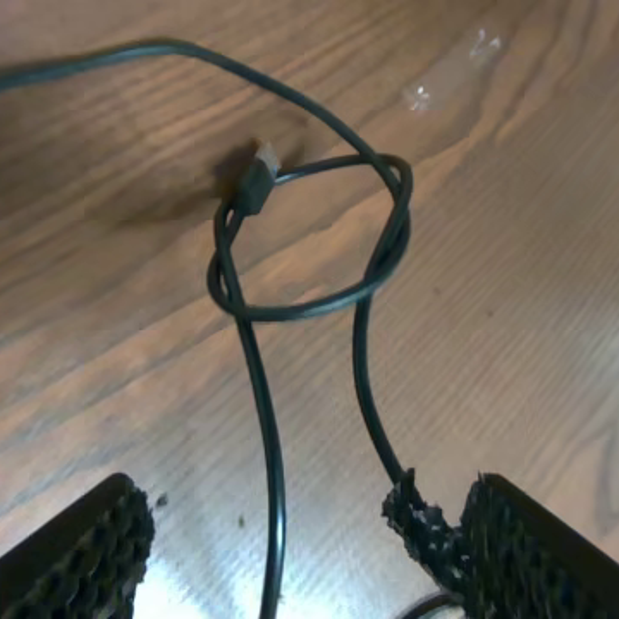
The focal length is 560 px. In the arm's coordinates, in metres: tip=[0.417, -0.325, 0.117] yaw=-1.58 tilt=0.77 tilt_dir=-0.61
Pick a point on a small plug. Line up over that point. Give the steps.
Small plug: at (257, 183)
Going straight down, the gripper lands at: (142, 449)
Gap right in the picture ≈ 0.033 m
Gap up in the picture ≈ 0.100 m
Picture right, in the arm's axes = (cos(yaw), sin(yaw)) = (cos(-1.58), sin(-1.58)) = (-0.009, -1.000)
Picture up, in the arm's axes = (-sin(yaw), cos(yaw)) = (1.000, -0.009)
Move = gap right × picture right + gap up × picture up = 0.033 × (-0.009, -1.000) + 0.100 × (1.000, -0.009) = (0.100, -0.034) m
Goal = tip + move = (0.417, -0.325) + (0.100, -0.034) = (0.517, -0.359) m
Distance to move = √(0.100² + (-0.034)²) = 0.106 m
Lined up to begin with (within 0.02 m)? 0.106 ≥ 0.02, so no
